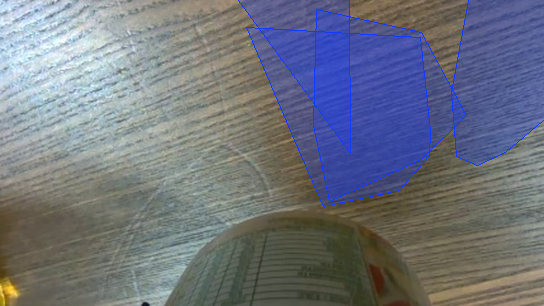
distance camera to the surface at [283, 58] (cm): 12.4
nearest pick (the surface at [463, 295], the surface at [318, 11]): surface at [318, 11]
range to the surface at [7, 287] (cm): 18.3
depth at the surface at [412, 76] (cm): 12.0
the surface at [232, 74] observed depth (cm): 12.8
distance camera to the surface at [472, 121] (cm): 12.2
